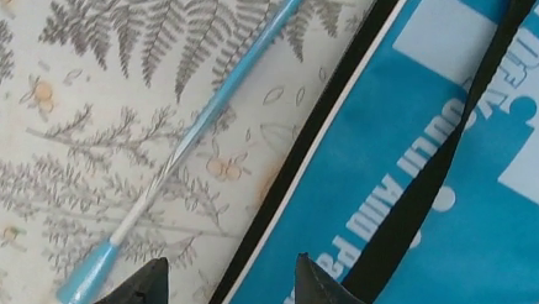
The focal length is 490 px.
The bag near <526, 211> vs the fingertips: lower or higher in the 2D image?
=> higher
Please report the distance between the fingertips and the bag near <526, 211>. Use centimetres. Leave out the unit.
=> 15.7
